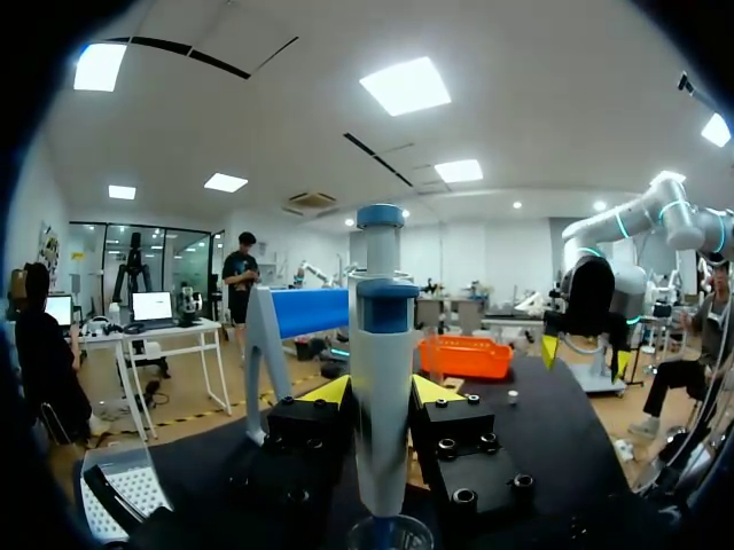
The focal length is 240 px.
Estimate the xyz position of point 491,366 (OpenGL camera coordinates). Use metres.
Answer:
(0.324, -0.229, -0.623)

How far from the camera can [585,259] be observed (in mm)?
234

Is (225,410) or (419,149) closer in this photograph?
(225,410)

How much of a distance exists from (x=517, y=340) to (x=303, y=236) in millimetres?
5029

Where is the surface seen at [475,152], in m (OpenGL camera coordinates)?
(1.201, 1.667, -2.534)

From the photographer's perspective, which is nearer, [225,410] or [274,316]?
[274,316]

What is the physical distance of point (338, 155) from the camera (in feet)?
8.912

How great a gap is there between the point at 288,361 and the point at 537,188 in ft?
15.153

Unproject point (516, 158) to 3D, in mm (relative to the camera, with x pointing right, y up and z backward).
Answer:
(1790, 1666, -2478)

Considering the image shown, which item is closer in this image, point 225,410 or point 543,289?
point 225,410

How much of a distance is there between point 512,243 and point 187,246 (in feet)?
24.337

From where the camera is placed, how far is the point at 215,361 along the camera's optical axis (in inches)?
101.95

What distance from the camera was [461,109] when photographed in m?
1.741

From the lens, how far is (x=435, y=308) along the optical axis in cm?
413.8

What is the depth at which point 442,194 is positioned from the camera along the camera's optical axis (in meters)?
3.910

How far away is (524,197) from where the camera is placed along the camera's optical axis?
351.6 centimetres

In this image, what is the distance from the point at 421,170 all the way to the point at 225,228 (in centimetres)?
408.9

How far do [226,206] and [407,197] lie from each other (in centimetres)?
358.5

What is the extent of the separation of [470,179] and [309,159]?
2395 millimetres

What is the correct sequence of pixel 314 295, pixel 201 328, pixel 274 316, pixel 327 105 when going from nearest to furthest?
pixel 274 316 → pixel 314 295 → pixel 201 328 → pixel 327 105

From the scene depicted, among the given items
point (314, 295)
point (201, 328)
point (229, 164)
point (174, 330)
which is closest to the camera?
point (314, 295)

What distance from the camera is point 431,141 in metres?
2.387

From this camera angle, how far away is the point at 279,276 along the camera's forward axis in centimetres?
503.8
